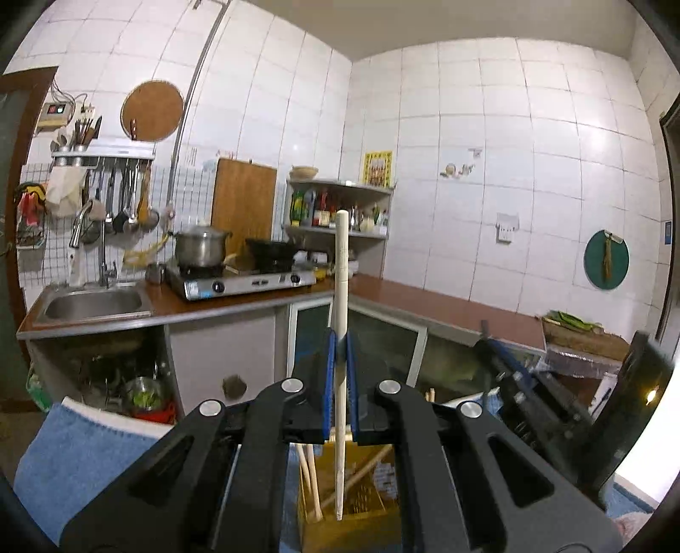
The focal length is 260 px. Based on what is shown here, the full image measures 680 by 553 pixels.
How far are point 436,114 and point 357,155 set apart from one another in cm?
72.6

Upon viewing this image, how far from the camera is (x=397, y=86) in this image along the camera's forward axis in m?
1.68

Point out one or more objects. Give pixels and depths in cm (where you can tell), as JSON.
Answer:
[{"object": "blue towel", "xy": [76, 447]}, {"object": "yellow perforated holder", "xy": [357, 531]}, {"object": "pot", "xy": [204, 248], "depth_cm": 100.5}, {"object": "sink", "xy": [94, 302]}, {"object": "pale wooden chopstick", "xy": [342, 273], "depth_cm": 12.1}]

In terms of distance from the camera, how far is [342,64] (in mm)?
1839

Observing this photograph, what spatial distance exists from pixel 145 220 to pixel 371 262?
1.51 meters

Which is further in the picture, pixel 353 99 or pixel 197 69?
pixel 353 99

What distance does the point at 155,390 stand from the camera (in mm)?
866

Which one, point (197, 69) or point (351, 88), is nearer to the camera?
point (197, 69)

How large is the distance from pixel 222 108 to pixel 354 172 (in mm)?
1130

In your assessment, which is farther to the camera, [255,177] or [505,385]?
[255,177]

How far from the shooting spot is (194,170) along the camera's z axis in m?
1.21

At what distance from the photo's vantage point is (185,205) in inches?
48.11

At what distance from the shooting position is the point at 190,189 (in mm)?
1226

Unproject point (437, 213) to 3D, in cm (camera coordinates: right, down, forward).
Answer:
(64.0, -37.8, 160.1)

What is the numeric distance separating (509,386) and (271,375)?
1335 mm

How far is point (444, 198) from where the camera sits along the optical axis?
1.56m

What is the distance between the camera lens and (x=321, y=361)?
9.4 centimetres

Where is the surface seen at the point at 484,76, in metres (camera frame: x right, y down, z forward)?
(0.999, -1.346, 1.227)
